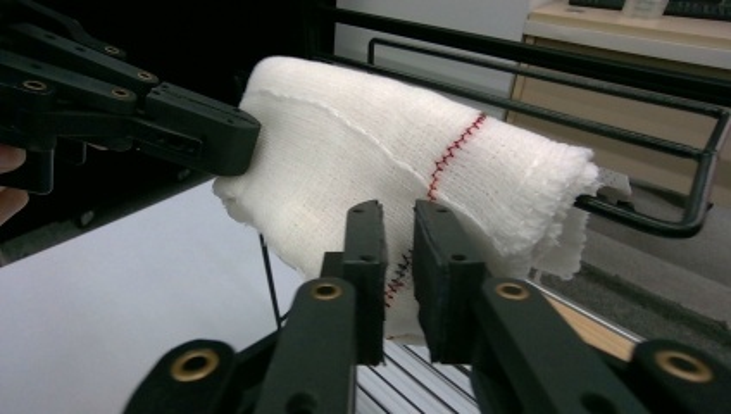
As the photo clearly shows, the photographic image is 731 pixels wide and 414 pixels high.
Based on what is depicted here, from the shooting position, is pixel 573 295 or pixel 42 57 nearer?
pixel 42 57

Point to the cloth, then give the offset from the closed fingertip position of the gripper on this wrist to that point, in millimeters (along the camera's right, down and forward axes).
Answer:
[406, 163], offset (4, -20, 1)

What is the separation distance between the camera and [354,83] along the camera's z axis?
0.470 feet

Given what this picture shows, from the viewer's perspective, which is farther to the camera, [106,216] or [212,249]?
[106,216]

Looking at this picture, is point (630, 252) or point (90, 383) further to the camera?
point (630, 252)

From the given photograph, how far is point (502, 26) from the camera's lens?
119.4cm

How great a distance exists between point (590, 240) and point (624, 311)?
0.32 m

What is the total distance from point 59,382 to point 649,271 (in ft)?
5.14

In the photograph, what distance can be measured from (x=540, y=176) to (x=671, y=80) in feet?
2.88

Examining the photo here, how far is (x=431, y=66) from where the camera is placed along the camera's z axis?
1439 mm

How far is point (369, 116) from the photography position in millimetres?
136

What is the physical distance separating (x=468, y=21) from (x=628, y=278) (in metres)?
1.02

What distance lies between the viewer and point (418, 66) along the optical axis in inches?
58.29

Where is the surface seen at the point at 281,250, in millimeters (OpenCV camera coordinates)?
(-33, 18, 151)

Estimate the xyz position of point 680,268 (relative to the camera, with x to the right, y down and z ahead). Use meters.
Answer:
(1.095, 0.214, 1.291)

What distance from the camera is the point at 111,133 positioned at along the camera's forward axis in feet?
0.42

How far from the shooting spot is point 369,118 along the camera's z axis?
0.447ft

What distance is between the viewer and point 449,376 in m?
0.34
